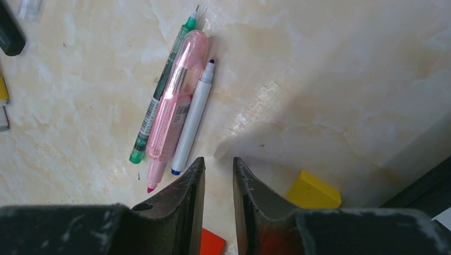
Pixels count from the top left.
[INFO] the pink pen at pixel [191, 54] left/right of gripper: left
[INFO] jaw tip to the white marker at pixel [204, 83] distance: 5.0 cm
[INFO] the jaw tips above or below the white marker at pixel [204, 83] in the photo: below
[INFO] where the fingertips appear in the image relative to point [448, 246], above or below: above
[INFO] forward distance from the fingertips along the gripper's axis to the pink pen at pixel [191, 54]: 3.7 cm
